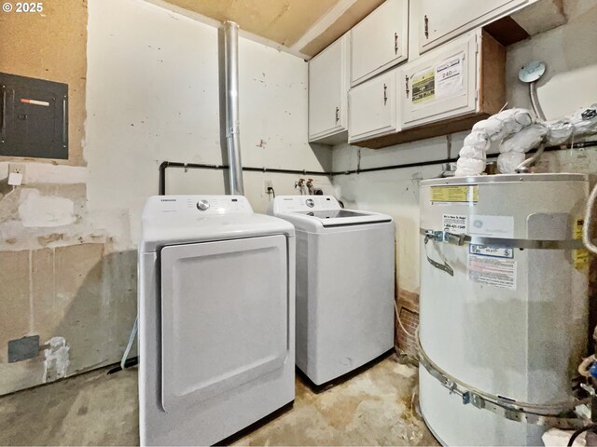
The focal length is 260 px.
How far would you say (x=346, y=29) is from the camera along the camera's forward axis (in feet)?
7.00

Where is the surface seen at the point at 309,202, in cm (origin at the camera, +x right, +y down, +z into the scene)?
(9, -17, 217)

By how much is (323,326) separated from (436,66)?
1654 mm

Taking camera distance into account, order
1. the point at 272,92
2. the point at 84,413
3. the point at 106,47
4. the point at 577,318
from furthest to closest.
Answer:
the point at 272,92, the point at 106,47, the point at 84,413, the point at 577,318

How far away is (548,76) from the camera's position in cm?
136

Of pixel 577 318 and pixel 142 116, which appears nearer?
pixel 577 318

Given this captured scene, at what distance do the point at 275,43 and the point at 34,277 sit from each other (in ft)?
8.29

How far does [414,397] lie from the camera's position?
5.14 feet

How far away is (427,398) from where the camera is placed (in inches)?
53.0

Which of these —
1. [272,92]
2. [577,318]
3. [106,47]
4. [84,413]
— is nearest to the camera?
[577,318]

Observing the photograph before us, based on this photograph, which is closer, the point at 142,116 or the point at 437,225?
the point at 437,225

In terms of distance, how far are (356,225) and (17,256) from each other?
2090 millimetres

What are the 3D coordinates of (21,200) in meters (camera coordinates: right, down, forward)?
(-1.67, -0.14, 1.59)

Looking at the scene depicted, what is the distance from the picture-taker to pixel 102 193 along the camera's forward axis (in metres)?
1.79

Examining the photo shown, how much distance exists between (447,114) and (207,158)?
5.65 feet

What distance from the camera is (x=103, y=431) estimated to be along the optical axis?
1.34 meters

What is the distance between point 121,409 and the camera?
4.89 ft

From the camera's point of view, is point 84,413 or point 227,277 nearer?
point 227,277

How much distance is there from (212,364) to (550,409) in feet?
4.48

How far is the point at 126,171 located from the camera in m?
1.86

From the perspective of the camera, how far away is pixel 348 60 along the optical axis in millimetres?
2113

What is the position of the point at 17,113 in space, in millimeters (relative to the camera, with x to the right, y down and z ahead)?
(-1670, -656, 1562)

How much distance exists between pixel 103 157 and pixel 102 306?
40.4 inches
